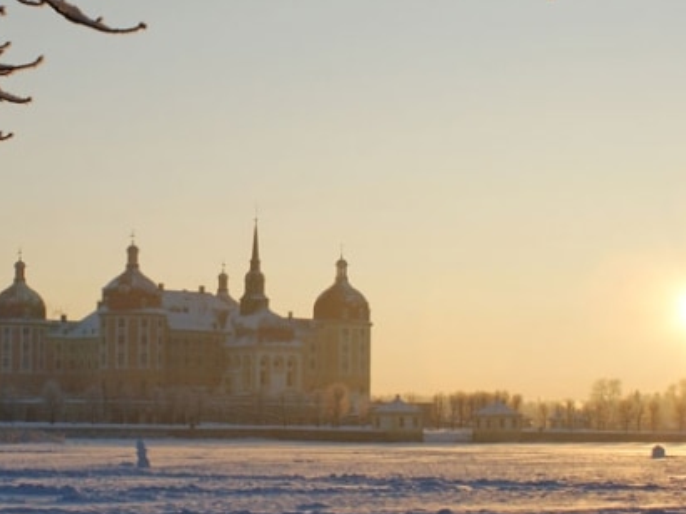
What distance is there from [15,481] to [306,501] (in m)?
7.44

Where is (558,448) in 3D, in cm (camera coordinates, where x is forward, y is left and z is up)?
(6792, -893, -794)

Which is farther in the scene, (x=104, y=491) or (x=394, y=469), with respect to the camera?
(x=394, y=469)

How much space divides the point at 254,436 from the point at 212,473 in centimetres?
4141

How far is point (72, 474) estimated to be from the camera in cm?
3348

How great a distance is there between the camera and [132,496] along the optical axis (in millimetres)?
25759

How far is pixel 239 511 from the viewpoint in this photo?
22.3m

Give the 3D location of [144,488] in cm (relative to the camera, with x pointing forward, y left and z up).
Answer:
(2824, 345, -402)

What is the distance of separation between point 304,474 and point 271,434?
1627 inches

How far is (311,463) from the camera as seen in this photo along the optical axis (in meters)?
43.4

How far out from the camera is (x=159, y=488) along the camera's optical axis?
28289mm

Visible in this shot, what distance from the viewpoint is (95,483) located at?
2992 cm

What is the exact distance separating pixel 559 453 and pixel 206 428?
2531cm

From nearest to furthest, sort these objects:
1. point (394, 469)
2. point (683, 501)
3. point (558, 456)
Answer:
point (683, 501) → point (394, 469) → point (558, 456)

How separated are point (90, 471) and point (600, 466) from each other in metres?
14.8

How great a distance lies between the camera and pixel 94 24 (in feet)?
15.4

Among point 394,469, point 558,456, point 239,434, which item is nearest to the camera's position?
point 394,469

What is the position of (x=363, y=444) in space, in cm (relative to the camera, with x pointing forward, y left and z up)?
(6876, -84, -792)

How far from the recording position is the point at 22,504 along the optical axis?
23307 mm

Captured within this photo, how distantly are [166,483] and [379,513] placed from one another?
28.5 ft

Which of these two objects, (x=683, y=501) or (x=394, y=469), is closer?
(x=683, y=501)

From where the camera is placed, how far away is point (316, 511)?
2247 centimetres
